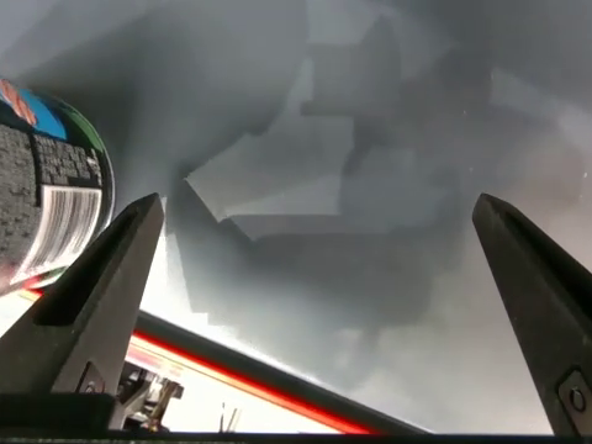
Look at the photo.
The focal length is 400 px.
How far from the camera would you say pixel <448, 375> is? No need to be exact.
Answer:
about 16 cm
How far away does pixel <257, 152> sit from the point where this was shot? No need to be exact.
Answer:
about 15 cm
pixel <176, 196> or pixel <123, 244> nearer to camera
Answer:
pixel <123, 244>
